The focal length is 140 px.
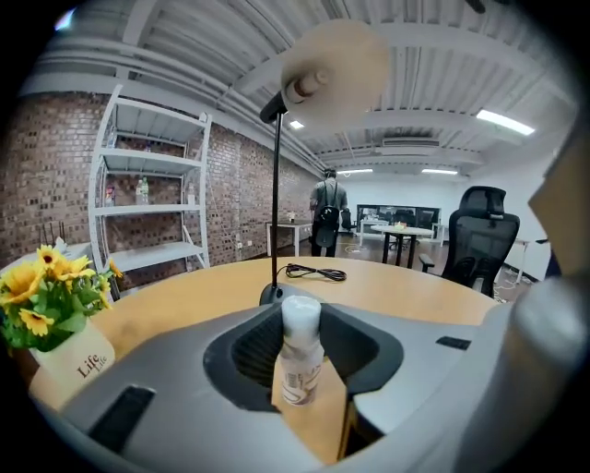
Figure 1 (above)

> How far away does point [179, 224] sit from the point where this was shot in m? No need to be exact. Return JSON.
{"answer_m": 1.5}
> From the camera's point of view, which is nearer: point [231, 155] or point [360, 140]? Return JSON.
{"answer": "point [231, 155]"}
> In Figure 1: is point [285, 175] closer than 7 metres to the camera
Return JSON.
{"answer": true}
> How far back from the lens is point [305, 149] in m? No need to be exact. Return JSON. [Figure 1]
{"answer_m": 3.2}
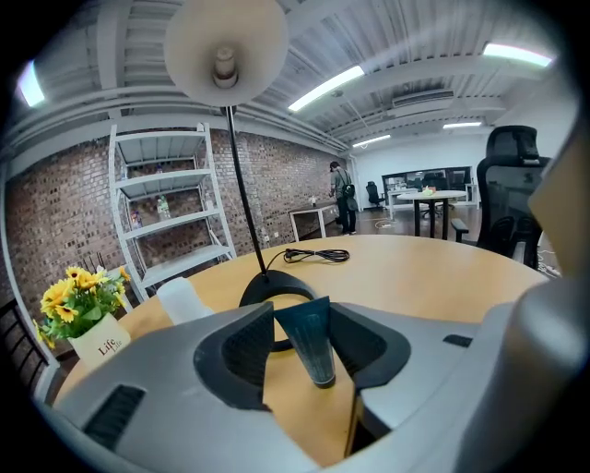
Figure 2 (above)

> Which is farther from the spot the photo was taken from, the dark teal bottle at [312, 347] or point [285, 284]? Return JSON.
{"answer": "point [285, 284]"}
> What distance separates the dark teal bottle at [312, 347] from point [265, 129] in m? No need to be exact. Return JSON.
{"answer_m": 3.3}
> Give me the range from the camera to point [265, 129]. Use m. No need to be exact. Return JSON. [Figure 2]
{"answer_m": 2.4}
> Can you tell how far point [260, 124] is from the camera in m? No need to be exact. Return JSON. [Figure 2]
{"answer_m": 2.4}
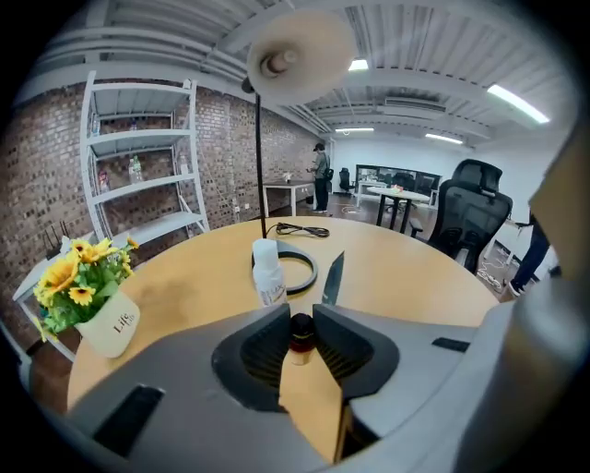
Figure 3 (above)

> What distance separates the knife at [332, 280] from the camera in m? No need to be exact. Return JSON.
{"answer_m": 0.2}
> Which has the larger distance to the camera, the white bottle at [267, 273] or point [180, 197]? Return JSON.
{"answer": "point [180, 197]"}
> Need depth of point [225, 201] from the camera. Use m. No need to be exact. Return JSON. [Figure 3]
{"answer_m": 2.1}
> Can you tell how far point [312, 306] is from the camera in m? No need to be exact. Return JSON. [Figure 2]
{"answer_m": 0.1}
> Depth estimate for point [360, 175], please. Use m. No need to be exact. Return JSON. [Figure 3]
{"answer_m": 4.8}
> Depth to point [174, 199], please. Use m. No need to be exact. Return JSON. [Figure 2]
{"answer_m": 1.4}
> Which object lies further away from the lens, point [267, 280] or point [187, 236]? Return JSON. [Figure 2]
{"answer": "point [187, 236]"}
